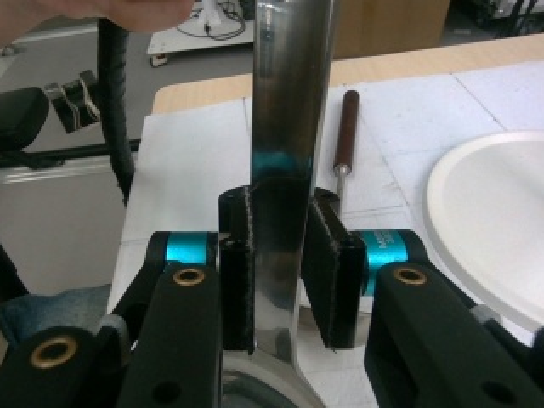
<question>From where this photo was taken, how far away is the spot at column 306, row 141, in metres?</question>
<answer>0.090 metres.</answer>
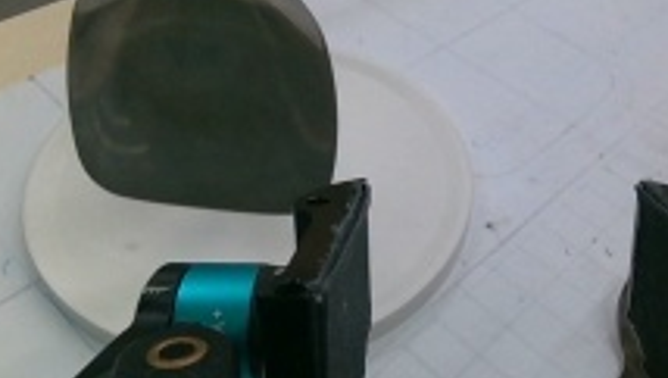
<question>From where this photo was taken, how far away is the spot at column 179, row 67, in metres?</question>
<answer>0.229 metres.</answer>
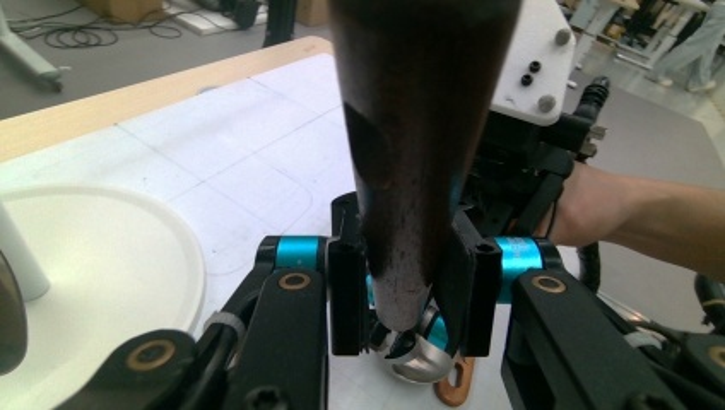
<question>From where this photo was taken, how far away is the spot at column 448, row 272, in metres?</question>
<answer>0.088 metres.</answer>
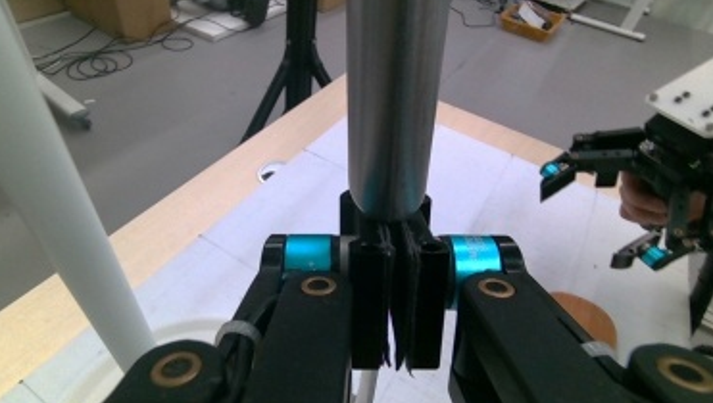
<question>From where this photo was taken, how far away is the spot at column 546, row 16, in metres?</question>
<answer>2.769 metres.</answer>
